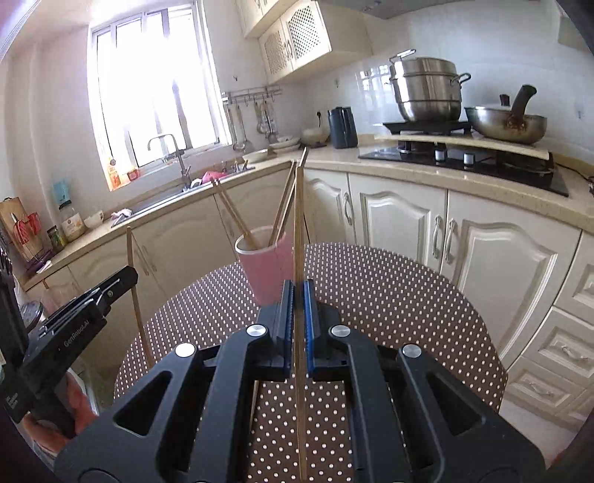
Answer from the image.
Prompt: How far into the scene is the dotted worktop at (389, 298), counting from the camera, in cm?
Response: Approximately 32.2 centimetres.

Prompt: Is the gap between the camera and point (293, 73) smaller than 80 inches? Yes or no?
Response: yes

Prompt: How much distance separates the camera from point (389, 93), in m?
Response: Estimated at 1.098 metres.

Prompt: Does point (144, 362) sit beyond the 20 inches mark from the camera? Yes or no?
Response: no

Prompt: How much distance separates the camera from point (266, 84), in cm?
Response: Looks like 149.6 centimetres.

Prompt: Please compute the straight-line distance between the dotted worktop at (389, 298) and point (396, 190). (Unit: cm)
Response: About 46.2 centimetres, straight-line.

